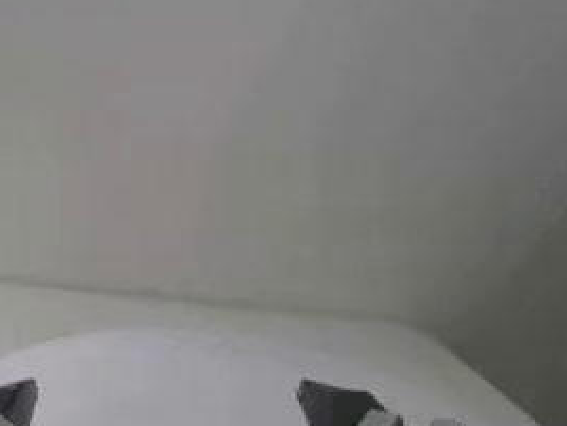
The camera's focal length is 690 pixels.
Compute the depth of the point at (171, 148) in camera coordinates. (in centimeters) No need to be exact. 65
how far apart the point at (114, 169) and the point at (260, 28)
(in centimeters) No need to be exact. 19
Guess how far the point at (277, 292) is from the lens. (in centimeters) No need to be exact. 70
The point at (557, 391) is how far from the camera, in centimeters? No need to be exact. 79
What's the range from the camera to the point at (458, 243), in centimeters? No need to be exact. 73
Depth reading at the point at (260, 28), in centimeters? No need to be exact. 65
What depth does the camera see the point at (114, 169) at, in centimeters? No need to be exact. 64
What's the depth of the point at (369, 51) in this frame, in centimeters? No need to be exact. 67
